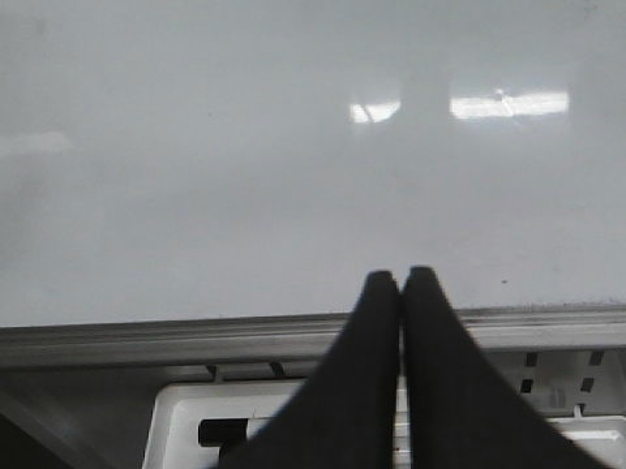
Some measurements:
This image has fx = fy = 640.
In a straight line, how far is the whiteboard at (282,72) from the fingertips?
Estimated at 17.3 centimetres.
